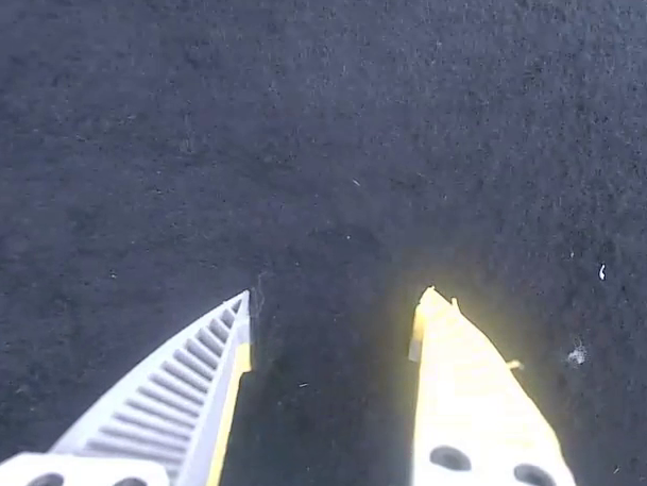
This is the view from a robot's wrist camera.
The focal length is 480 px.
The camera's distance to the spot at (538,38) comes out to 18 cm.
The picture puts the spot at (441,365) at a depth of 10 cm.
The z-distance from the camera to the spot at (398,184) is 17 cm.
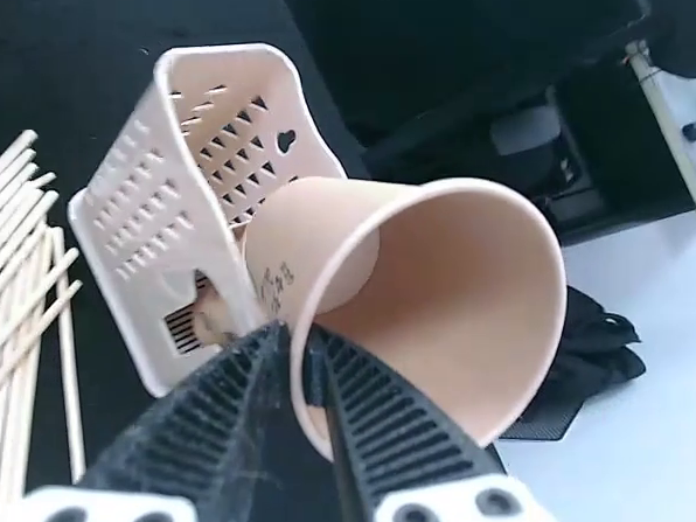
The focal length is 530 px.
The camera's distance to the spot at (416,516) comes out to 8 cm.
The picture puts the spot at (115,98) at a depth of 36 cm.
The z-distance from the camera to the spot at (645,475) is 80 cm.
